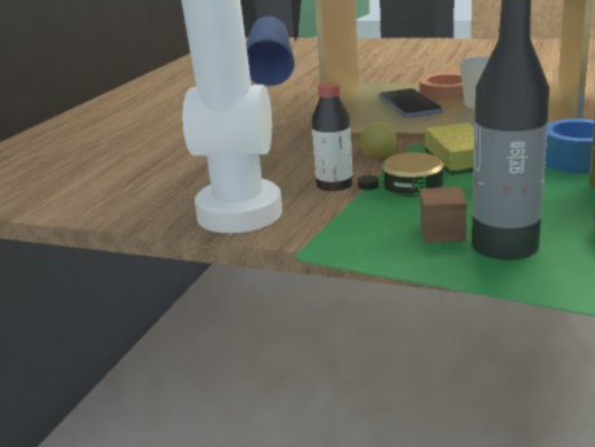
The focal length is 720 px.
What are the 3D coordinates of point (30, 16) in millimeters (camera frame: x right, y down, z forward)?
(-504, -391, 1370)

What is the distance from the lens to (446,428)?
1461 mm

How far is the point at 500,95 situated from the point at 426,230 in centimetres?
19.0

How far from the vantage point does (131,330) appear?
5.899ft

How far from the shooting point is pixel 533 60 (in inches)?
28.27

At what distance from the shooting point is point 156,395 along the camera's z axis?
1631 mm

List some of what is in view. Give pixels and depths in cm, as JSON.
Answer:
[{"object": "can", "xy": [411, 173], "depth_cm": 95.6}, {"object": "cube", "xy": [443, 215], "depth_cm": 83.1}]

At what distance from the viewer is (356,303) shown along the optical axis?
6.265 ft

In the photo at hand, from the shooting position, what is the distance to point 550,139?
3.321 ft

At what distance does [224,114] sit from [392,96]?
57.4 centimetres

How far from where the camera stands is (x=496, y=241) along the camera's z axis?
79.0 centimetres

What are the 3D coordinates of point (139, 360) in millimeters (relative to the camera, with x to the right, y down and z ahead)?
(-377, 328, 1756)

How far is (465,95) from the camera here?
4.212ft
